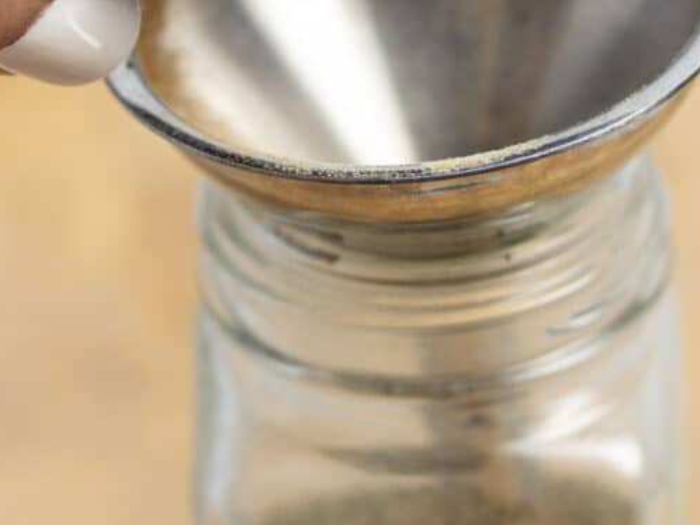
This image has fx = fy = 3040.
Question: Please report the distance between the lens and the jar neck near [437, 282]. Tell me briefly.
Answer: 0.261 meters from the camera.

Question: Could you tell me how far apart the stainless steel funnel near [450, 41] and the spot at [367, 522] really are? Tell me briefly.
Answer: Around 0.045 meters.

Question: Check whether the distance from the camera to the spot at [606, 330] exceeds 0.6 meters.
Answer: no

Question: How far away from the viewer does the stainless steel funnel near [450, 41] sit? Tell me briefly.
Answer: 0.286 meters.

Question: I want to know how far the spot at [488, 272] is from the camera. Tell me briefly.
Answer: 0.261 meters.

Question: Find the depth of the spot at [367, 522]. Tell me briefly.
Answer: Somewhere near 0.278 meters.

